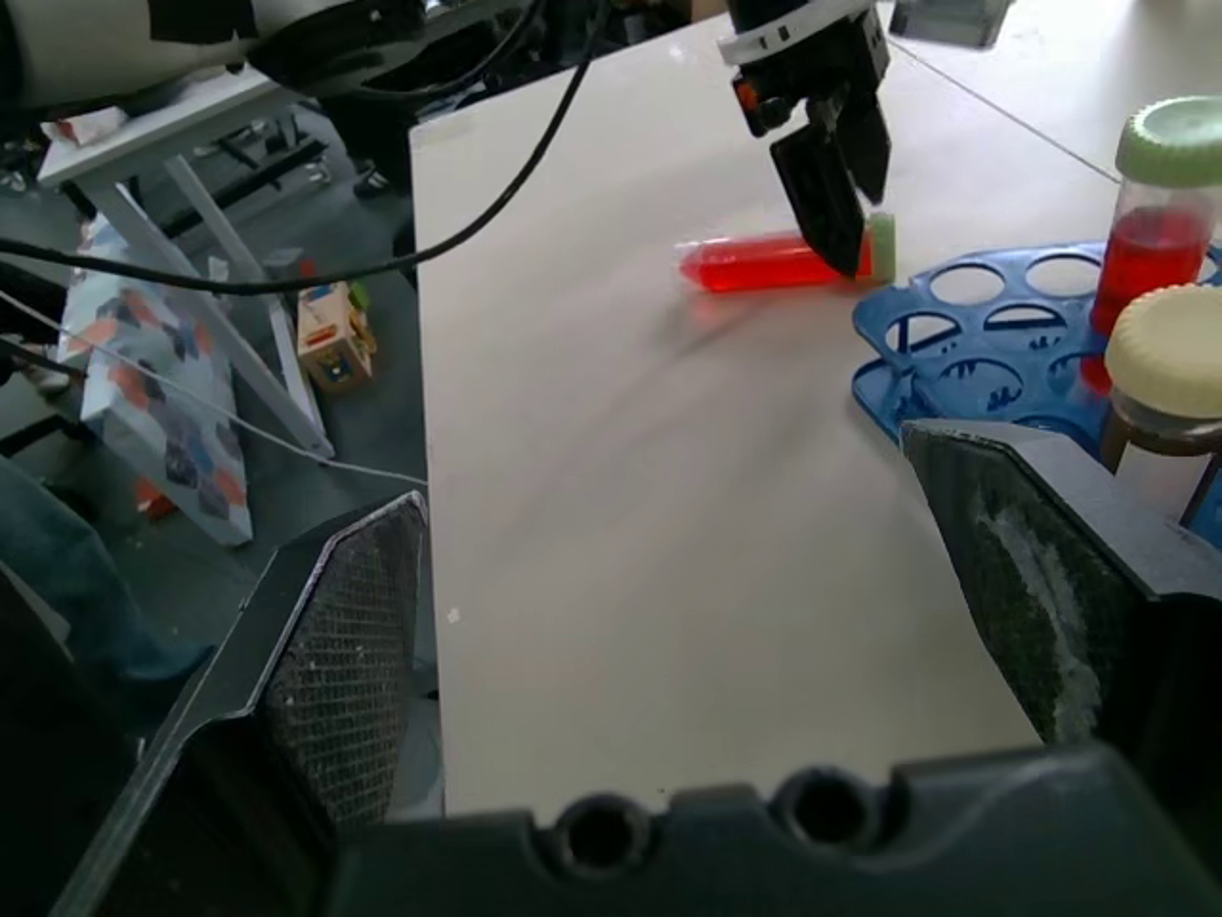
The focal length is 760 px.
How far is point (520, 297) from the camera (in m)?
0.453
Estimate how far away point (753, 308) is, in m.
0.401
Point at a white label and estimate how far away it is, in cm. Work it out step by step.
Position in the image: (1165, 482)
Edge pixels: (1122, 453), (1196, 490)
Size in the image = √((1196 − 1122)² + (490 − 453)²) = 83 px
Actual size ≈ 2.1 cm
Depth = focal length × actual size / size in the image = 760 × 2.1 / 83 = 19.2 cm
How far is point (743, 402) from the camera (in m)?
0.354
